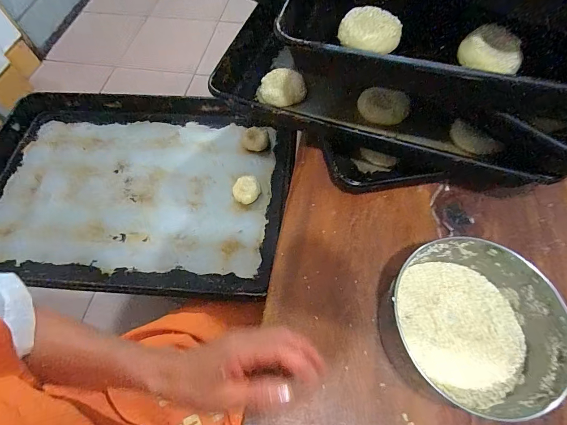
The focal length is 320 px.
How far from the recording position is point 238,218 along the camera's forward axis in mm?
598

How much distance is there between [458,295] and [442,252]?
0.058 meters

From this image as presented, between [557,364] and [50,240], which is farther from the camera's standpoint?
[50,240]

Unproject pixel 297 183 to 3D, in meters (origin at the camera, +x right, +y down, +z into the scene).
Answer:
(0.019, -0.040, 0.430)

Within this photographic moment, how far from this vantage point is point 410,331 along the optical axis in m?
0.340

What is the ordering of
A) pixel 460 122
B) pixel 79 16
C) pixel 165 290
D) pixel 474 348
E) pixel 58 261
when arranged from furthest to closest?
pixel 79 16, pixel 58 261, pixel 165 290, pixel 460 122, pixel 474 348

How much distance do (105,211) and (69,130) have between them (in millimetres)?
253

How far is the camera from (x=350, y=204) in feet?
1.342

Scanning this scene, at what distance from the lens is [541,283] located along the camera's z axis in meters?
0.291

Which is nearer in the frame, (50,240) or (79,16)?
(50,240)

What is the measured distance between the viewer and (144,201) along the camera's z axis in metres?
0.618

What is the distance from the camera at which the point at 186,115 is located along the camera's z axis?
0.694m

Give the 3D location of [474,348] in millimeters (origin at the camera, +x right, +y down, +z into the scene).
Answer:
(186, 132, 326)

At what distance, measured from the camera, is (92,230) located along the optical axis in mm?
595

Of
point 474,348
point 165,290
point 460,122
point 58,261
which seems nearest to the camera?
point 474,348

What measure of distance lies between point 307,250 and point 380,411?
0.555 feet

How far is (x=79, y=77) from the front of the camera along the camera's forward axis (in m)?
1.612

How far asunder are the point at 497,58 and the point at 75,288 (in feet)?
2.049

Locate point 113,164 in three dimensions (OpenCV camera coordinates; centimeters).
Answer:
(-35.1, -10.1, 66.3)

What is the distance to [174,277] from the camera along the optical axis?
54.9cm

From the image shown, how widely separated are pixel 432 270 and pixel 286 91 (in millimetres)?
280

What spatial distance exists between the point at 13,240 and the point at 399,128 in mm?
681

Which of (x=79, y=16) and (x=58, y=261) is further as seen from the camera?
(x=79, y=16)
